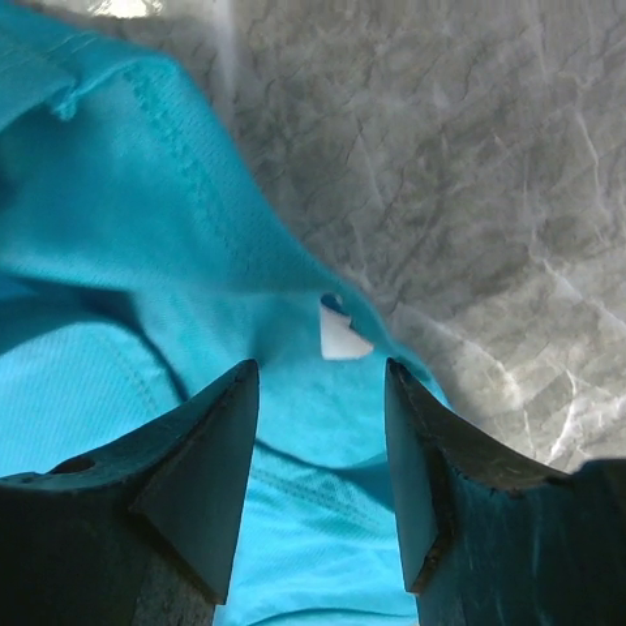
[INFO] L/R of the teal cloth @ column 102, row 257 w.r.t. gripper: left
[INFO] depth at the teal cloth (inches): 4
